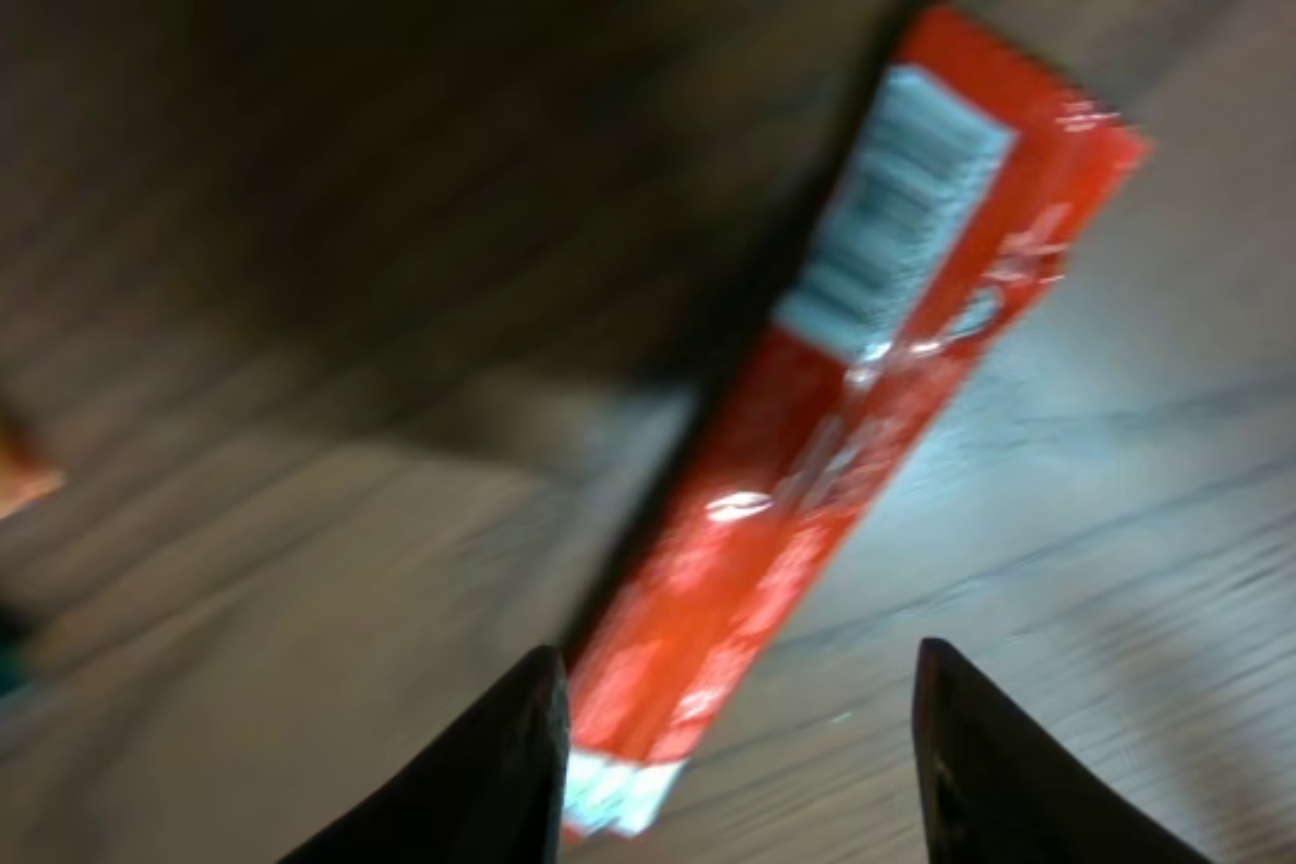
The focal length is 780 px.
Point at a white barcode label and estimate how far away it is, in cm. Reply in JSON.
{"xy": [932, 147], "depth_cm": 9.2}
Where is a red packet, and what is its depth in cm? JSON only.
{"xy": [990, 159], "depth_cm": 9.2}
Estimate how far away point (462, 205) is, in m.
0.101
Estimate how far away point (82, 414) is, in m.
0.114
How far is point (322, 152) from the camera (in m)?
0.098
